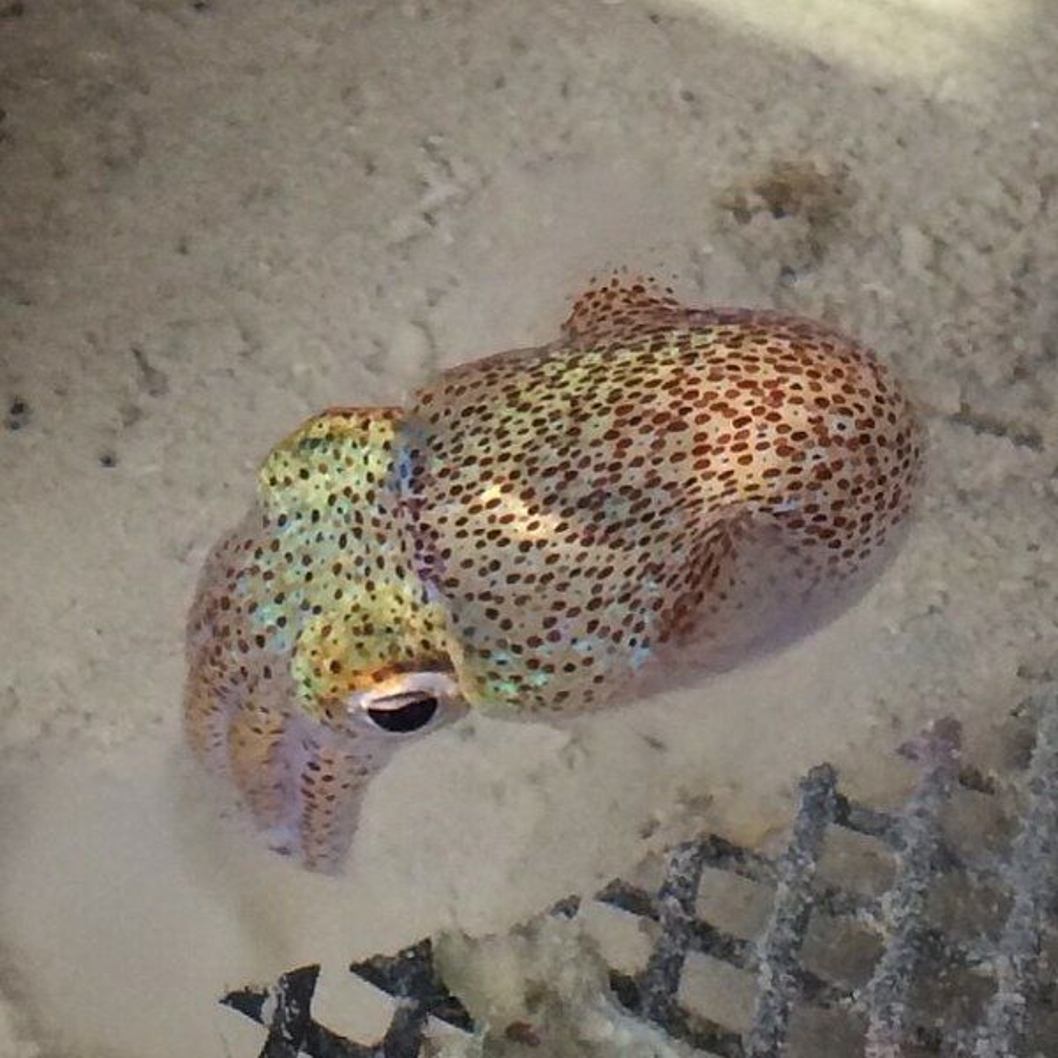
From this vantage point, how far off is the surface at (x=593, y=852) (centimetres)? approx. 17.3 cm
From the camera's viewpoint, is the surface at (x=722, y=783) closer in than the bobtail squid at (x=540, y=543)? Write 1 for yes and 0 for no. 0
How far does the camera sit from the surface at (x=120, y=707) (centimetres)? approx. 17.6 cm
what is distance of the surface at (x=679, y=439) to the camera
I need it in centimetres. approx. 13.1 cm
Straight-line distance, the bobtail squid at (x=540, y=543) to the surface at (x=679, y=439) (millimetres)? approx. 9 mm
